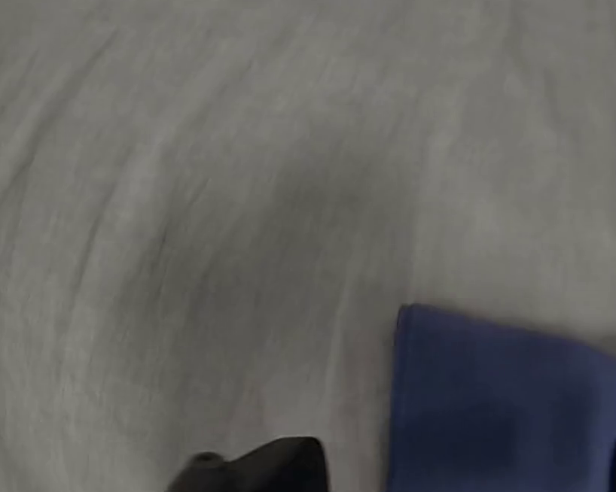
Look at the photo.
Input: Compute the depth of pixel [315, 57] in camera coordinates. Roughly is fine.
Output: 18 cm
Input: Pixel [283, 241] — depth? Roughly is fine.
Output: 15 cm
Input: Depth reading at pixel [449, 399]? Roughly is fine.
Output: 13 cm
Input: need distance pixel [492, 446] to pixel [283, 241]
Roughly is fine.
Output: 10 cm
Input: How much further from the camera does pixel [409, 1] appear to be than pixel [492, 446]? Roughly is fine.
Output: 8 cm
